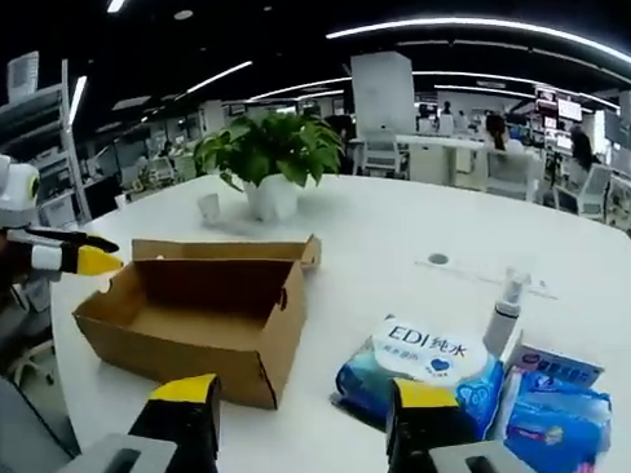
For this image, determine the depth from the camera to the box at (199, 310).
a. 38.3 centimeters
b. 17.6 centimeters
a
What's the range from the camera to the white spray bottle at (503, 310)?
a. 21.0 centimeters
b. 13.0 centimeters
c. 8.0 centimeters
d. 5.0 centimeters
a
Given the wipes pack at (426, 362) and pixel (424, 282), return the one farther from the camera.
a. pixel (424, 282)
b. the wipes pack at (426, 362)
a
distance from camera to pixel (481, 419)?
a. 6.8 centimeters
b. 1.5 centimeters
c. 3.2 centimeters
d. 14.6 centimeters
d
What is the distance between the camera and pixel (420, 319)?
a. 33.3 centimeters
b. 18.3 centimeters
a
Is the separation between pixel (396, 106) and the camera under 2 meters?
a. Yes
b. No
b
